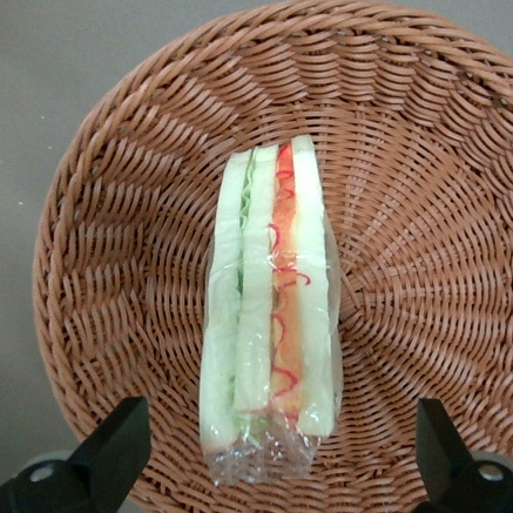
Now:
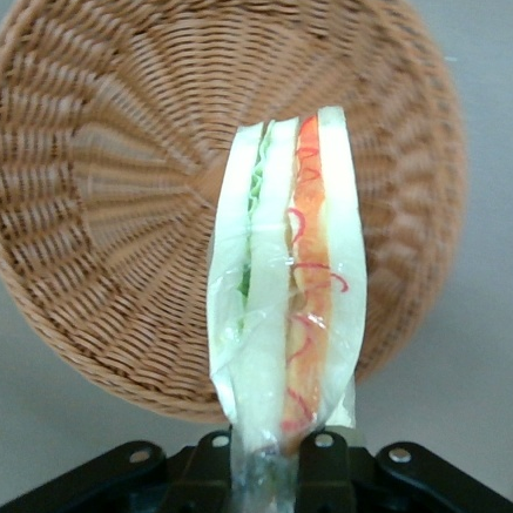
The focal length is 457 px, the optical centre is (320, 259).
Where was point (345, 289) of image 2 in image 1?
moved
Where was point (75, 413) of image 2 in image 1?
hidden
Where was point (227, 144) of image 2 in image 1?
[339, 252]
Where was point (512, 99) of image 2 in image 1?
out of view
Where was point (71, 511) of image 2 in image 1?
on the gripper
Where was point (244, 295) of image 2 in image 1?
moved
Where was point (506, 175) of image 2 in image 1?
out of view
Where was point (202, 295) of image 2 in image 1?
hidden
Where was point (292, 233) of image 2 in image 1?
moved
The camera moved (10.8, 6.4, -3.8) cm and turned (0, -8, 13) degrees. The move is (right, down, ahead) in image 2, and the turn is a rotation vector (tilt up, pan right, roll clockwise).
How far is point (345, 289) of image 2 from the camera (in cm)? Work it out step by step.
In image 1: it moved, so can't triangulate
Depth ≈ 14.6 cm
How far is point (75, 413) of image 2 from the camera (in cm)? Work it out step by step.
In image 1: hidden, so can't triangulate
Depth ≈ 36.0 cm
